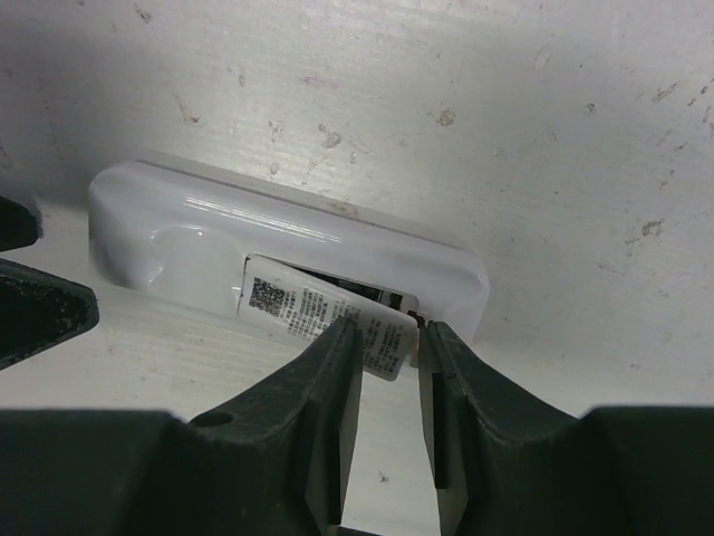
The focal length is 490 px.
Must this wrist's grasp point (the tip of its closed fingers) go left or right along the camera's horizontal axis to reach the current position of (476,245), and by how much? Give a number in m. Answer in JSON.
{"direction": "right", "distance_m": 0.031}

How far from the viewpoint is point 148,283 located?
162mm

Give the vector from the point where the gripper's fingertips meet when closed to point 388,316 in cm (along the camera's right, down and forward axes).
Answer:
(0.0, -0.3, -0.2)

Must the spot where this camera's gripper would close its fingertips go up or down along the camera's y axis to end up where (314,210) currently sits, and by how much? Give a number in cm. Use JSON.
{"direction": "up", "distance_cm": 3.7}

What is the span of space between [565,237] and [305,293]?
88 millimetres

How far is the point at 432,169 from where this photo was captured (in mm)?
156

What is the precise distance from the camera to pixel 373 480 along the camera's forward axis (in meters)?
0.217

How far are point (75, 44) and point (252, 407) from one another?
13.8 centimetres

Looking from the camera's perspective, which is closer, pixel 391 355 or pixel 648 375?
pixel 391 355

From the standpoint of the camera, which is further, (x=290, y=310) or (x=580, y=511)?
(x=290, y=310)

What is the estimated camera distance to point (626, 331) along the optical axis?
0.169 m

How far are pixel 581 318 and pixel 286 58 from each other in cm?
13.3

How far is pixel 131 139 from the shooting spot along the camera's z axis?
167 millimetres

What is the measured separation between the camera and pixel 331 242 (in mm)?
151

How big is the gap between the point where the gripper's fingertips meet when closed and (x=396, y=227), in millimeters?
36

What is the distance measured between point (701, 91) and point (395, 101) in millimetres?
91

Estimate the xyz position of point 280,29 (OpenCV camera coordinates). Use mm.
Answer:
(-22, -71, 146)

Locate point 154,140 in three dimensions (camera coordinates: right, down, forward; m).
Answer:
(-0.066, -0.042, 0.166)

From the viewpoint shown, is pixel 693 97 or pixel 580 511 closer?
pixel 580 511

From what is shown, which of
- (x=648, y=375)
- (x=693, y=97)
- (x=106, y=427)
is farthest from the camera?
(x=648, y=375)

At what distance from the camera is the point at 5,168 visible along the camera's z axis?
0.584ft

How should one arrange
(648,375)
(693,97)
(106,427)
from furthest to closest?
1. (648,375)
2. (693,97)
3. (106,427)

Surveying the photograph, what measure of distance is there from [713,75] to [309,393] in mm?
145

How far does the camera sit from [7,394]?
0.736 feet

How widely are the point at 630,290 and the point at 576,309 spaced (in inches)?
0.78

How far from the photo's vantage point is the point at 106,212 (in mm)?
155

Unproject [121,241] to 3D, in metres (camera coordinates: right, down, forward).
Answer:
(-0.073, -0.008, 0.157)
